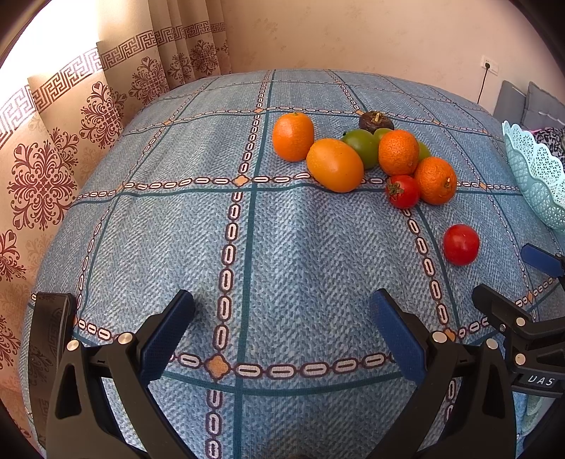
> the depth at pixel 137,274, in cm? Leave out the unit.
11.8
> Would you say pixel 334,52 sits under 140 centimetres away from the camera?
Yes
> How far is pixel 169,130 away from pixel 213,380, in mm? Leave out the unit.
264
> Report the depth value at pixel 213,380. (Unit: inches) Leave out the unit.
3.3
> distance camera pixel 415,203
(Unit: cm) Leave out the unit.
13.5
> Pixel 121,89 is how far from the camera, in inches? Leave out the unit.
13.0
